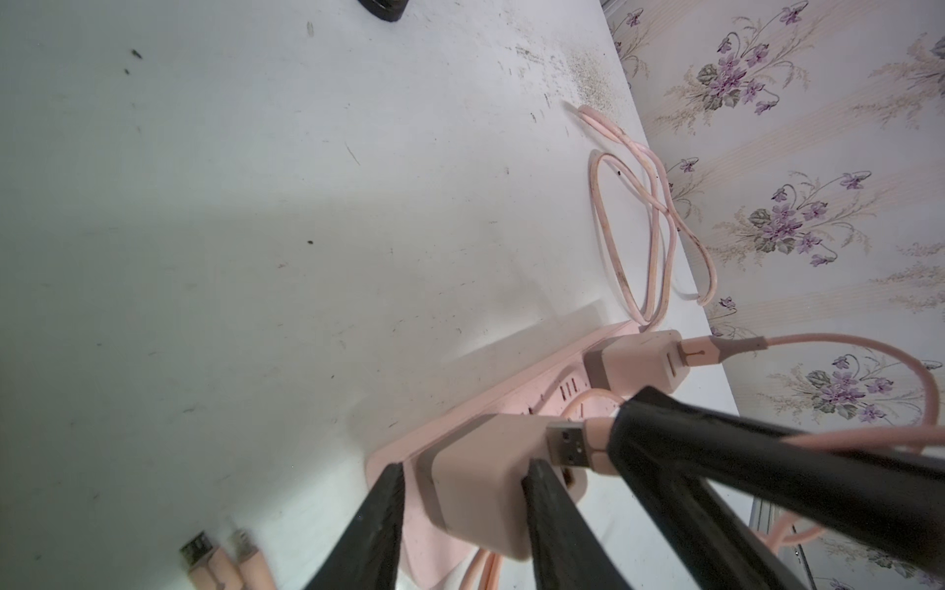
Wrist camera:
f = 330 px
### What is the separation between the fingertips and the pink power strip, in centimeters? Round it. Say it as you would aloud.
nine centimetres

